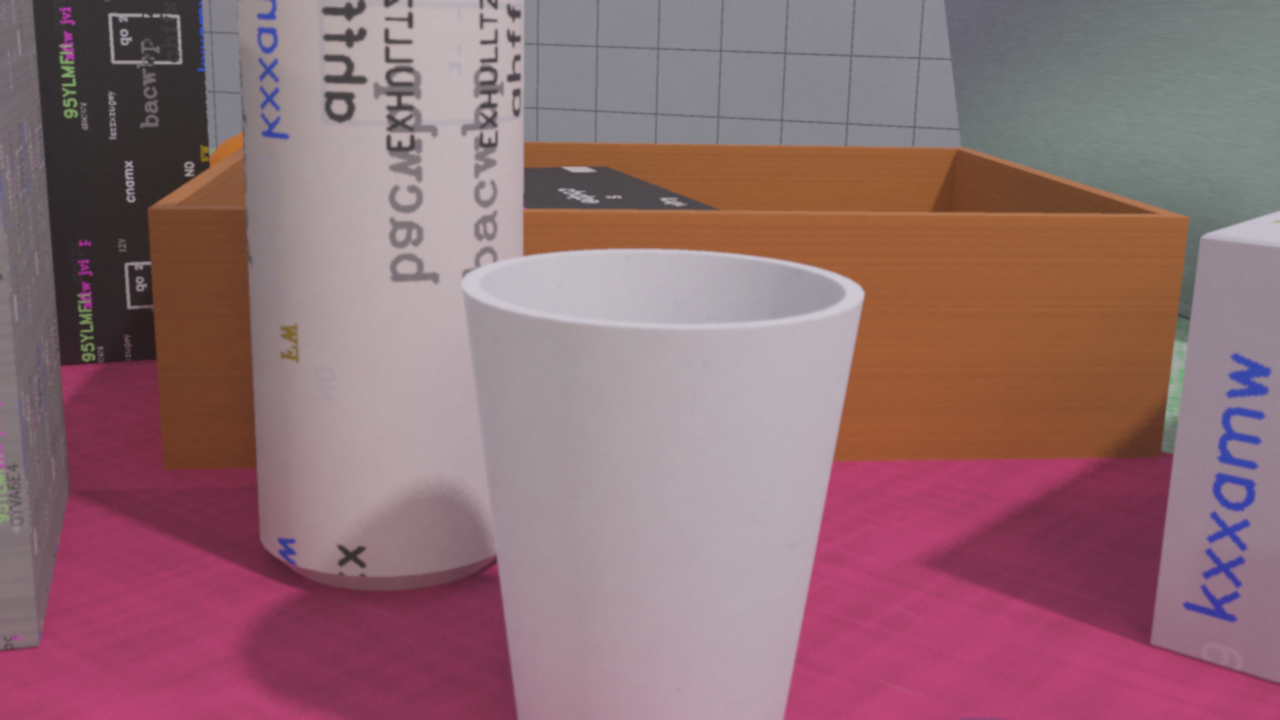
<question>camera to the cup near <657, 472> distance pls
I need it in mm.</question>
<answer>222 millimetres.</answer>
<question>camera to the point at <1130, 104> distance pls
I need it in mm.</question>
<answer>646 millimetres.</answer>
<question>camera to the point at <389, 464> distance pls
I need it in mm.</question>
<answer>316 millimetres.</answer>
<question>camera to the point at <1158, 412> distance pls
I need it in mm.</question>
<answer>438 millimetres.</answer>
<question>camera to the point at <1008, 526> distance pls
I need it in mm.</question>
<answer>380 millimetres.</answer>
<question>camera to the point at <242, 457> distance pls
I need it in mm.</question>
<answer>410 millimetres.</answer>
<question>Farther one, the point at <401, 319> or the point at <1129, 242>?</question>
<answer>The point at <1129, 242>.</answer>
